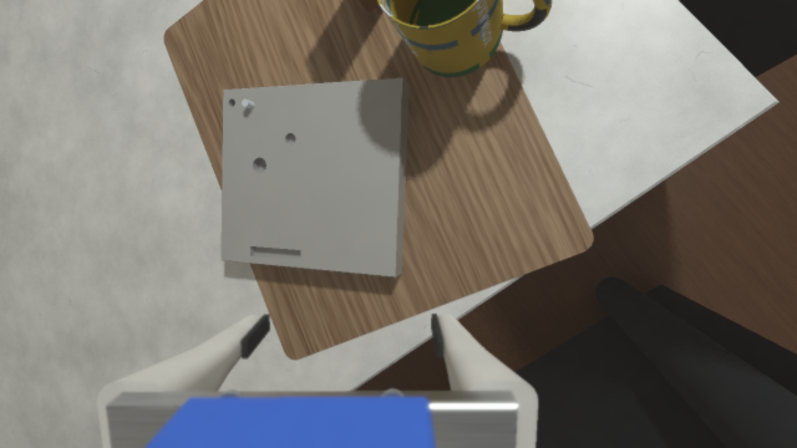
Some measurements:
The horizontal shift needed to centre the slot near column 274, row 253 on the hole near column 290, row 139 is 3.8 inches.
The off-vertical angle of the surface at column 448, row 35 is 0 degrees.
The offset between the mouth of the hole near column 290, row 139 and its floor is 0.2 inches.
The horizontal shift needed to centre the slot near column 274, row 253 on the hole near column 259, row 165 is 3.0 inches.
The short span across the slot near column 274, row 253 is 0.4 inches.
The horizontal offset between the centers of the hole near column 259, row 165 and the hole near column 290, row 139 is 1.4 inches.
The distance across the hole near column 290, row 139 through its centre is 0.4 inches.
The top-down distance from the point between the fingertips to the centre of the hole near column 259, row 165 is 6.7 inches.
